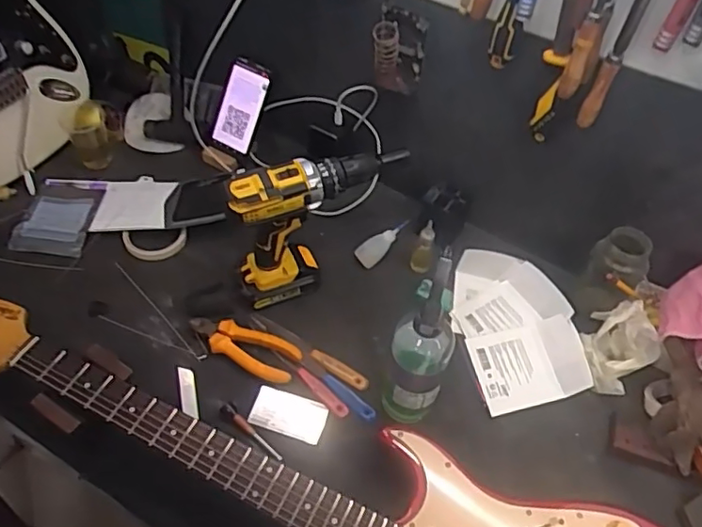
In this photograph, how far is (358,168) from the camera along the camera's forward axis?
717 millimetres

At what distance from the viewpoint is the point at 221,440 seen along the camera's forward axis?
24.57 inches

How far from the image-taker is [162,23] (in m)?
0.92

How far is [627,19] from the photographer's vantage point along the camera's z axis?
0.59 m

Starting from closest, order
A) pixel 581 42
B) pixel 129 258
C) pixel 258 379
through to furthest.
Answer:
pixel 581 42 → pixel 258 379 → pixel 129 258

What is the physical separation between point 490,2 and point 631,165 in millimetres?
259

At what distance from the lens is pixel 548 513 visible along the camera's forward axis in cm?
61.2

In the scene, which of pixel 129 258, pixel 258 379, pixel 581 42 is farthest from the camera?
pixel 129 258

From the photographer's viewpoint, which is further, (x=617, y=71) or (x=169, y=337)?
(x=169, y=337)

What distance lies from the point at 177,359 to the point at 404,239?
13.88 inches

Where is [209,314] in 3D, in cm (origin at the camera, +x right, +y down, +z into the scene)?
(-19.2, 6.9, 79.7)

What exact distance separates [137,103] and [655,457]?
910 mm

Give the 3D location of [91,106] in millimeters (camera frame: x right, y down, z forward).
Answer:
(-401, -242, 909)

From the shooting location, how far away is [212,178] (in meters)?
0.92

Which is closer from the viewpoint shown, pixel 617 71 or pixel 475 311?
pixel 617 71

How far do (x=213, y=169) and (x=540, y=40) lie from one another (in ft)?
1.71

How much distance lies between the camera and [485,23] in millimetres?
682

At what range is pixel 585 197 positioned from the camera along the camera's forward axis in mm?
773

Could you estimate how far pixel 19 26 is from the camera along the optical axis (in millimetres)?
806

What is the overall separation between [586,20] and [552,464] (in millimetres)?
497

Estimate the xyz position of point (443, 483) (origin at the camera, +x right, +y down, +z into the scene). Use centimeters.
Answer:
(9.8, 23.3, 62.5)

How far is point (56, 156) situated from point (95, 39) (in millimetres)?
238

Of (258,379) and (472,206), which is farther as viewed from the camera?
(472,206)
